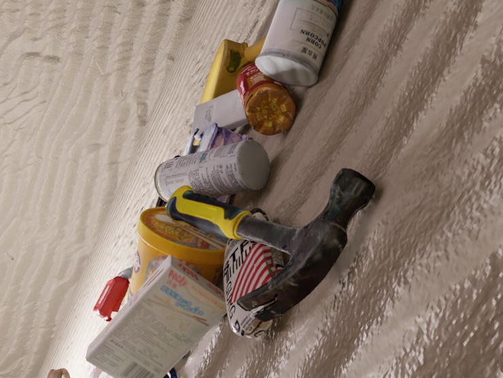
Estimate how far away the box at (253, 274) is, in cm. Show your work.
Edges: (257, 242), (241, 336)
True size ≈ 8.9 cm
Size in the image = √((257 - 241)² + (336 - 242)²) = 95 px
Focal length ≈ 620 px
Depth = focal length × true size / size in the image = 620 × 8.9 / 95 = 58.1 cm
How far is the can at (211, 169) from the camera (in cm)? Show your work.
Edges: (154, 184), (270, 161)
True size ≈ 14.1 cm
Size in the image = √((270 - 154)² + (184 - 161)²) = 118 px
Depth = focal length × true size / size in the image = 620 × 14.1 / 118 = 74.1 cm
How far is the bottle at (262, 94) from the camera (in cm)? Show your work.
Edges: (236, 80), (292, 123)
True size ≈ 8.9 cm
Size in the image = √((292 - 236)² + (123 - 80)²) = 71 px
Depth = focal length × true size / size in the image = 620 × 8.9 / 71 = 77.7 cm
